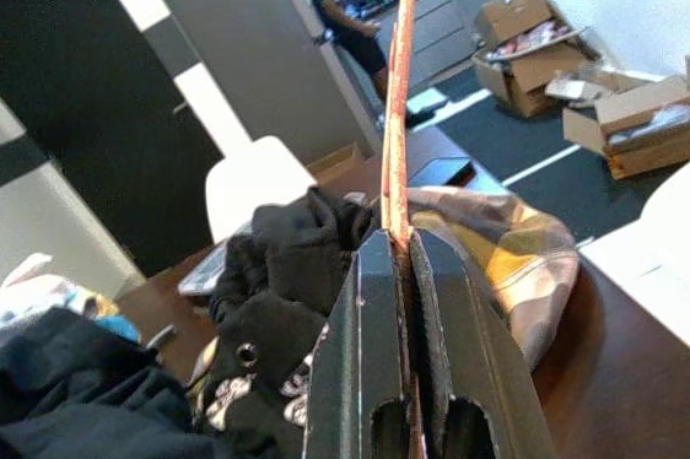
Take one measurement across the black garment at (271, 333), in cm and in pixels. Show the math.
Real size: about 17.0 cm
Edge pixels: (235, 446), (318, 189)
Size in pixels = sqrt((318 - 235)^2 + (446 - 189)^2) = 270 px
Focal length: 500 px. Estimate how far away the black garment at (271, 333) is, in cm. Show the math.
Distance from the camera = focal length * real size / size in pixels = 500 * 17.0 / 270 = 31.5 cm
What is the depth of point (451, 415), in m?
0.065
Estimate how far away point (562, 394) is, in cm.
26.9
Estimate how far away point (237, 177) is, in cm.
128.5
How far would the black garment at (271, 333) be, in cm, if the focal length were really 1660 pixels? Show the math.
Distance from the camera = focal length * real size / size in pixels = 1660 * 17.0 / 270 = 104.5 cm
